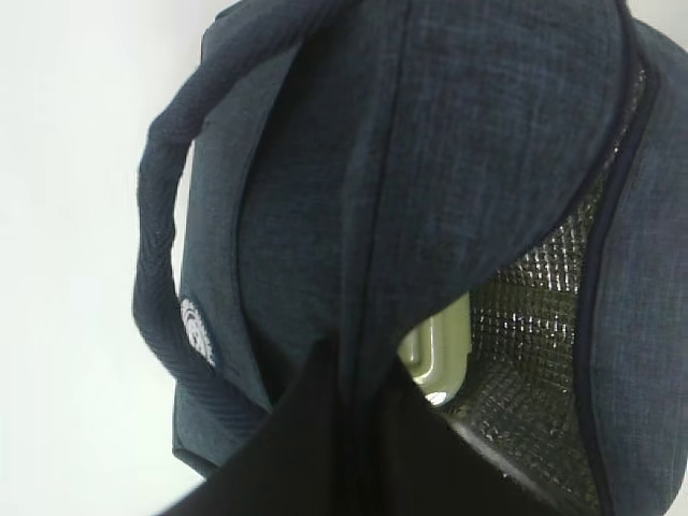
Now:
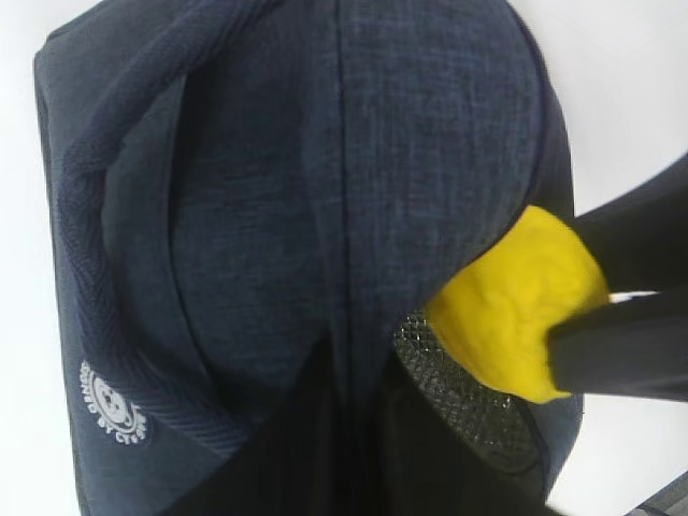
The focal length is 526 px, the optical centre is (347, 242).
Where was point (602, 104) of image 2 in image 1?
out of view
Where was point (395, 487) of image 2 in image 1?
on the gripper
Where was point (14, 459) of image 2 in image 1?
[165, 403]
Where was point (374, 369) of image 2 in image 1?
on the gripper
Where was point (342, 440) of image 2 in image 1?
on the gripper
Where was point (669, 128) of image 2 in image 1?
out of view
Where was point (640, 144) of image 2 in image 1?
out of view
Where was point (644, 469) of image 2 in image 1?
out of view
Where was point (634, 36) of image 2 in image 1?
out of view
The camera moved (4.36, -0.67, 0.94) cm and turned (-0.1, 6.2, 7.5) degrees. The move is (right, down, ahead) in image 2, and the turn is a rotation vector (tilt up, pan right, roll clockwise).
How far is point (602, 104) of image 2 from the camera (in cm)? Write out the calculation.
Match in image 1: out of view, so can't triangulate
Depth ~ 29.3 cm
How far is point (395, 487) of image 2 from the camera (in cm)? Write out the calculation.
Match in image 1: it moves with the camera, so can't triangulate
Depth ~ 6.6 cm
